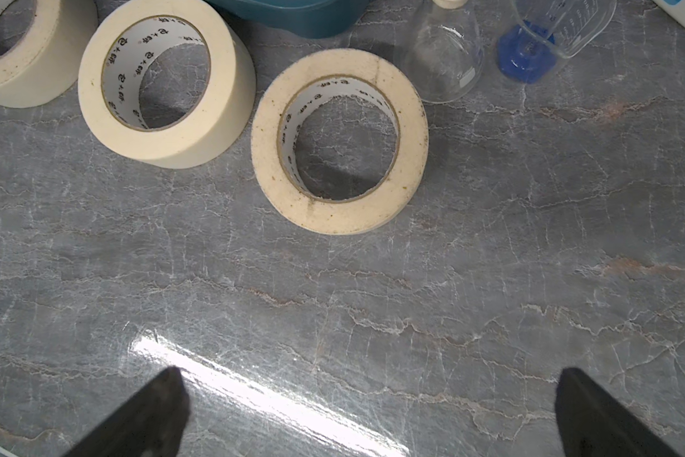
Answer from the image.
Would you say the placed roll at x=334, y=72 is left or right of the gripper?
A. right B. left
B. left
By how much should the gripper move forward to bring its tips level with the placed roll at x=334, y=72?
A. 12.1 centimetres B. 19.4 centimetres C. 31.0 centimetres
B. 19.4 centimetres
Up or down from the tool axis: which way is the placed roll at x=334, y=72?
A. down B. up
B. up
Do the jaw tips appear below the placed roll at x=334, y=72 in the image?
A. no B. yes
B. yes
